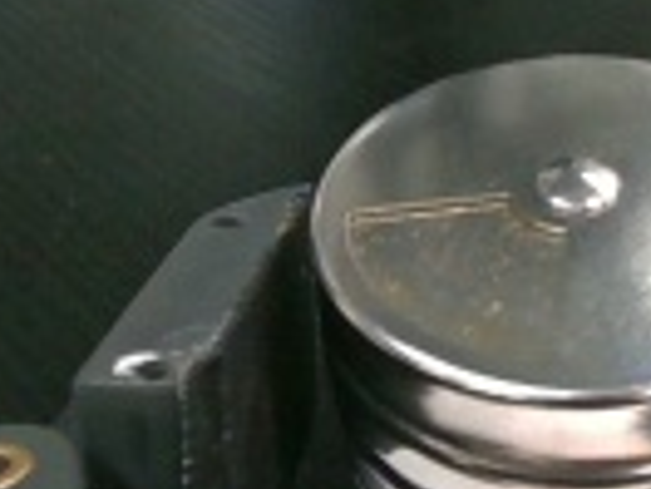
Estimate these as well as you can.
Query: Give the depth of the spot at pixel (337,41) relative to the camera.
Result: 25.8 centimeters
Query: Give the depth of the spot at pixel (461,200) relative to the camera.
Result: 7.9 centimeters
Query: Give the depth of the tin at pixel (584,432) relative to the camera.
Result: 6.4 centimeters
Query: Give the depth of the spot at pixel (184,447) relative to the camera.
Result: 7.2 centimeters
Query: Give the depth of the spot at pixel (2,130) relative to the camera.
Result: 24.7 centimeters
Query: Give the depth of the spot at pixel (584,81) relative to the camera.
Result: 8.8 centimeters
